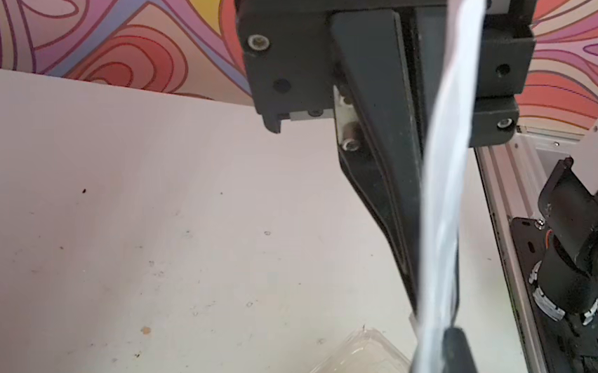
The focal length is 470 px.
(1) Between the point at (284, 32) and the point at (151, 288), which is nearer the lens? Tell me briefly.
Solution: The point at (284, 32) is closer to the camera.
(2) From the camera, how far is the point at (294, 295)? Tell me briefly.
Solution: Somewhere near 47.4 cm.
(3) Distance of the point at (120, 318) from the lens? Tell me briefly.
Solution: Maybe 45.9 cm.
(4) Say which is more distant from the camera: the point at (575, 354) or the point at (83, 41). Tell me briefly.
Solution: It's the point at (83, 41).
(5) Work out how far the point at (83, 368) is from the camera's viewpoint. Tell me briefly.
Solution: Maybe 43.0 cm.
